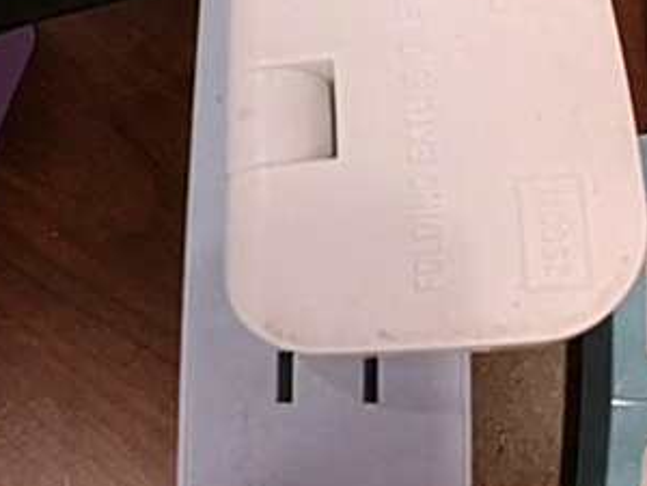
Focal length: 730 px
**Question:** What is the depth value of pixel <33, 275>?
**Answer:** about 7.8 in

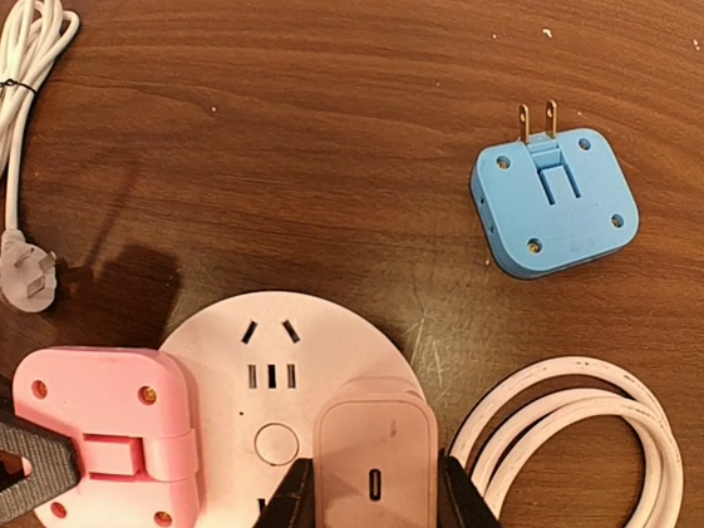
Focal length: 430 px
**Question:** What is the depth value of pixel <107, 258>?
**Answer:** about 7.3 in

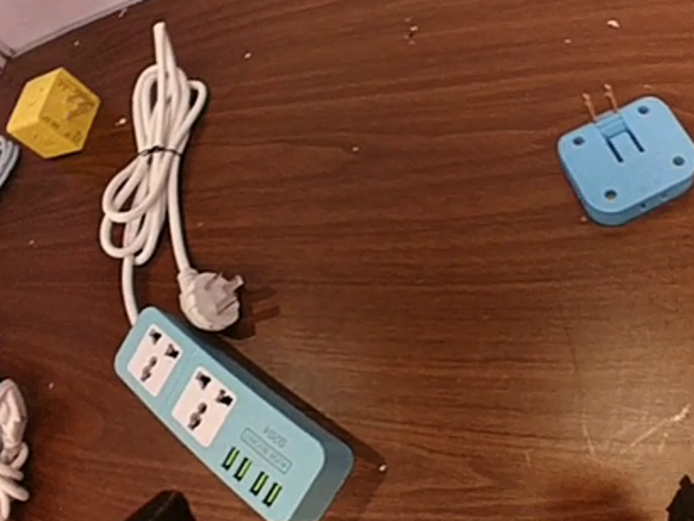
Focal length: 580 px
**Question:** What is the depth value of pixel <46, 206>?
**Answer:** about 19.7 in

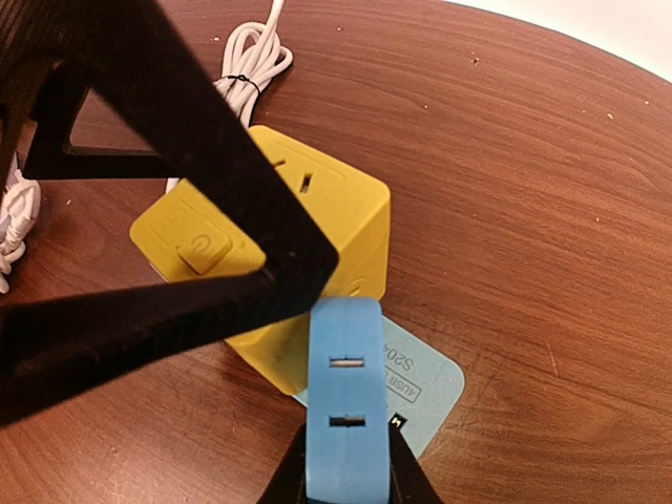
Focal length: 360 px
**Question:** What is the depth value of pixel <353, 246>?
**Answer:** about 3.6 in

